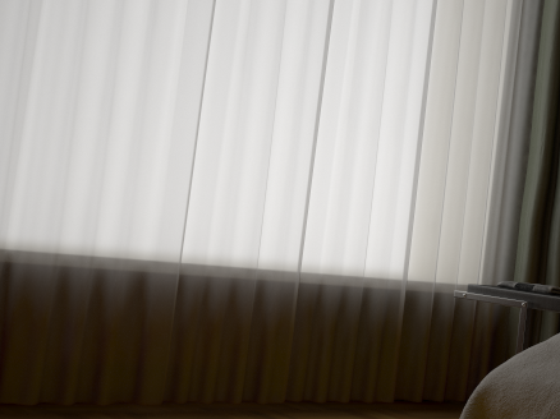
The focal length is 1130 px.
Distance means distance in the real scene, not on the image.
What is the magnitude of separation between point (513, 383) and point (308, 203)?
4.67 feet

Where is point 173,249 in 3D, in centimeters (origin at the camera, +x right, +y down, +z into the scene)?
(-33, 12, 354)

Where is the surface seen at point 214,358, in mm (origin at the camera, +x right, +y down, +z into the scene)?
(-208, 476, 3652)

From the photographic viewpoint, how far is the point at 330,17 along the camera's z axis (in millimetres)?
3832

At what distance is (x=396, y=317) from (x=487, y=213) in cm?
60

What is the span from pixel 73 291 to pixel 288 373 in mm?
850

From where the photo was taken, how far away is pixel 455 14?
4.15 metres

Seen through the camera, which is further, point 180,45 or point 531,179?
point 531,179

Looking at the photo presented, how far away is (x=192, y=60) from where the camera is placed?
11.6 feet

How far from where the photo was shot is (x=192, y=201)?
11.9 ft

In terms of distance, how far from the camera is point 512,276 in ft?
14.4

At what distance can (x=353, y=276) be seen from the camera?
396cm

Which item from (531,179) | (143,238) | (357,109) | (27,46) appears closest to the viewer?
(27,46)

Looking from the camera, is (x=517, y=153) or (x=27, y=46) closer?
(x=27, y=46)

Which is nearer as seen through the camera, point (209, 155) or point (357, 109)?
point (209, 155)

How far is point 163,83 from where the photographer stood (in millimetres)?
3542

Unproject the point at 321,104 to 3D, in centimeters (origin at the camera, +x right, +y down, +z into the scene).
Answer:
(14, -36, 384)

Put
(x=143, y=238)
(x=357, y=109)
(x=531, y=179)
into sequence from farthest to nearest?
(x=531, y=179), (x=357, y=109), (x=143, y=238)

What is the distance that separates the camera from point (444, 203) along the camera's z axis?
13.7 feet

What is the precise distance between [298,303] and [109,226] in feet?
2.46

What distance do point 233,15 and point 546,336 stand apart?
1735 millimetres

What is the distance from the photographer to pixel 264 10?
3.71 metres

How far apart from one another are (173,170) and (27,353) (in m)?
0.69
